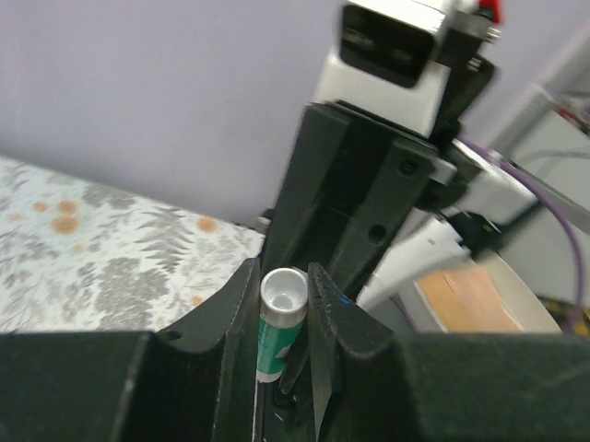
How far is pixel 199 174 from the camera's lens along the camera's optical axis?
69.3 cm

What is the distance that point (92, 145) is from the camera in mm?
650

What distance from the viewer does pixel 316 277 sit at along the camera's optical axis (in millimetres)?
119

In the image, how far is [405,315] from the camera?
0.747 m

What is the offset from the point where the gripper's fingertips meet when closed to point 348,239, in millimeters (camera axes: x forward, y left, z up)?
(15, -29, 11)

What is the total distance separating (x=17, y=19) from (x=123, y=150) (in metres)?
0.232

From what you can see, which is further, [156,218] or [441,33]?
[156,218]

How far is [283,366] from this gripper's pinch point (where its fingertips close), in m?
0.046

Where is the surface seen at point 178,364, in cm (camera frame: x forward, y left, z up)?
(3.8, 1.2, -1.5)

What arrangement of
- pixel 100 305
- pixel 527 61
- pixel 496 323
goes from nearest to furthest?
pixel 100 305 → pixel 527 61 → pixel 496 323

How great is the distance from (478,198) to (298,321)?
0.324 m

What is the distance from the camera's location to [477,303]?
85.8 cm

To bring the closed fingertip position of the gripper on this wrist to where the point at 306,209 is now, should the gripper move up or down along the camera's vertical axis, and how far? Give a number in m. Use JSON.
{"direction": "up", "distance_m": 0.025}

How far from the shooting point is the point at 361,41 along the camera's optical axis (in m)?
0.151

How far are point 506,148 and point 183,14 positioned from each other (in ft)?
1.898

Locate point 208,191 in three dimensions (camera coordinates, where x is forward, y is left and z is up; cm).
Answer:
(71.8, 15.7, 6.6)

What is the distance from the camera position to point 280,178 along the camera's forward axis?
699 millimetres

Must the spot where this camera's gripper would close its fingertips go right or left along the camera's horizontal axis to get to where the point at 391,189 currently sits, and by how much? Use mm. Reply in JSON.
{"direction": "right", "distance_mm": 47}

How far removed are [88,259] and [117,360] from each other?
1.987ft

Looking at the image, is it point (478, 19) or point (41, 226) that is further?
point (41, 226)

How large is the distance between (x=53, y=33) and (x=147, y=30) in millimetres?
139

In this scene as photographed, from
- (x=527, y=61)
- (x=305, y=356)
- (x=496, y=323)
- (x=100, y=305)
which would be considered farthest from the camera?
(x=496, y=323)

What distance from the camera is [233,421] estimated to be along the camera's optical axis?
67mm

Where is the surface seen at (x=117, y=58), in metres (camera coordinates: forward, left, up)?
(0.552, 0.263, 0.256)

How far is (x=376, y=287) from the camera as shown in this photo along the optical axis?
488mm

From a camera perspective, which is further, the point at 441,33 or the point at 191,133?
the point at 191,133

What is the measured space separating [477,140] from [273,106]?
14.91 inches
